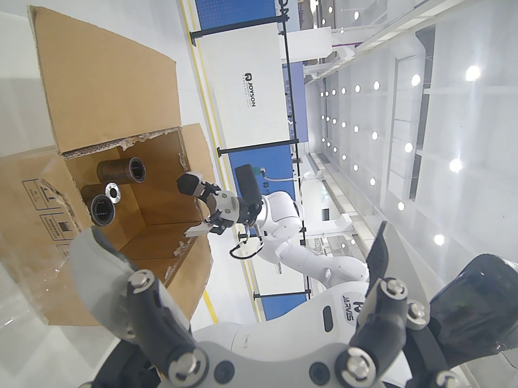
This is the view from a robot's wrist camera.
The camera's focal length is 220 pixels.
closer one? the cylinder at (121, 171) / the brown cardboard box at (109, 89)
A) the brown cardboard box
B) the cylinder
A

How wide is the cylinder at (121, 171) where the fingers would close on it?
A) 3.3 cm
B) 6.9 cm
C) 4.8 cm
C

